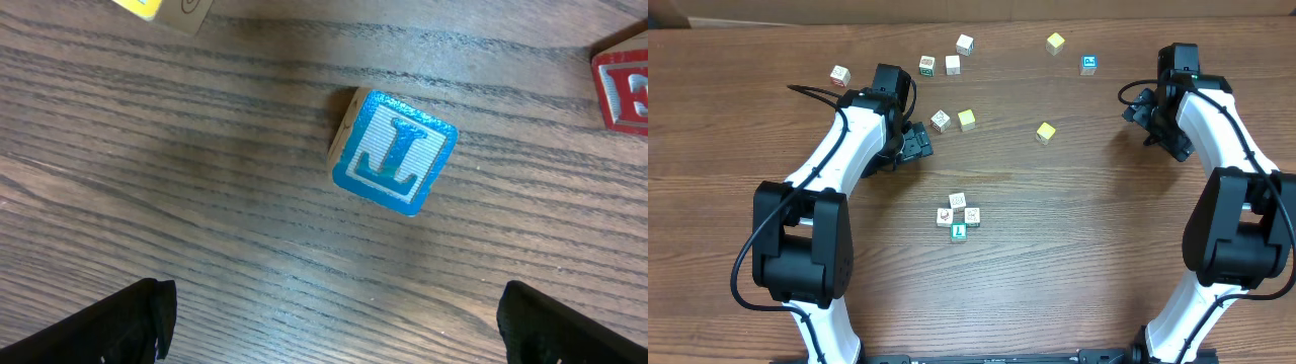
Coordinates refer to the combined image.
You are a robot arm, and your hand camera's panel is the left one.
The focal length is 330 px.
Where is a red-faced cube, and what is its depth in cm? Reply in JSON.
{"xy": [623, 91], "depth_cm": 11.0}
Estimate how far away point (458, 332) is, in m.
0.149
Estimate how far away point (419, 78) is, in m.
0.118
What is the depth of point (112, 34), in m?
0.113
